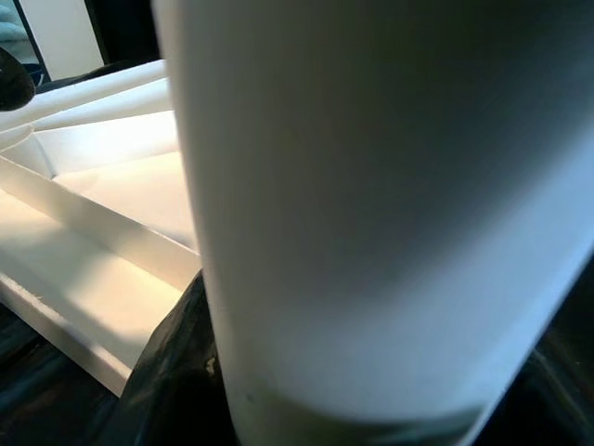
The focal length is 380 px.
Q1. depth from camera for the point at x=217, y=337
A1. 2.4 inches

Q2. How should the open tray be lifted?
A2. Keep it level, holding its rims

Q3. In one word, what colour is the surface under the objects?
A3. Black

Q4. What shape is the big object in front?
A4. Tapered, like a cup

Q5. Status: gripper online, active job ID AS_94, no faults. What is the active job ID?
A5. AS_94

